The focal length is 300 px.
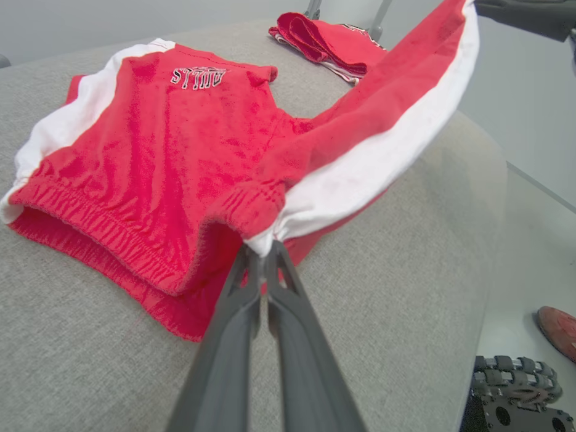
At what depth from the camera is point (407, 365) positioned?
0.201m

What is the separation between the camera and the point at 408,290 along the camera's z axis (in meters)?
0.240

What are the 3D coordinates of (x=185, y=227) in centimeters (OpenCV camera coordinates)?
(-6.5, 0.7, 19.0)

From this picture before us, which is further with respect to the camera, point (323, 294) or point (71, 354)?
point (323, 294)

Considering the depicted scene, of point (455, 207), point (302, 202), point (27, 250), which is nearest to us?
point (302, 202)

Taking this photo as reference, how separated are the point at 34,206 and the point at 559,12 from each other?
383 mm

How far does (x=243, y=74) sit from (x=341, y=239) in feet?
0.605

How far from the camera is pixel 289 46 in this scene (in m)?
0.463

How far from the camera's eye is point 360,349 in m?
0.195

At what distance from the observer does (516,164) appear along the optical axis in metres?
1.188

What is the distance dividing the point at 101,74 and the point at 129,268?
0.589 feet

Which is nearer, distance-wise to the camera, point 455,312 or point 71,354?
point 71,354

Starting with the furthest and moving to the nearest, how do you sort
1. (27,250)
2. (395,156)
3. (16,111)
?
(16,111)
(27,250)
(395,156)

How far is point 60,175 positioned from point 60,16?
1.844 feet

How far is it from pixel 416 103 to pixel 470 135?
375mm

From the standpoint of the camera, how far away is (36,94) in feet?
0.810

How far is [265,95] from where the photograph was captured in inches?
11.69

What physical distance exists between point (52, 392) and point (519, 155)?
4.782 ft

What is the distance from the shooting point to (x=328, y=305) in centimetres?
20.3

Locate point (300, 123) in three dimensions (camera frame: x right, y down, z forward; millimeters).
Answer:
(12, -89, 296)

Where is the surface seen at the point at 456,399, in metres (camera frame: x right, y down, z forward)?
(0.112, 0.122, 0.199)

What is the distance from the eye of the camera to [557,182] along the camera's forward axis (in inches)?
44.78
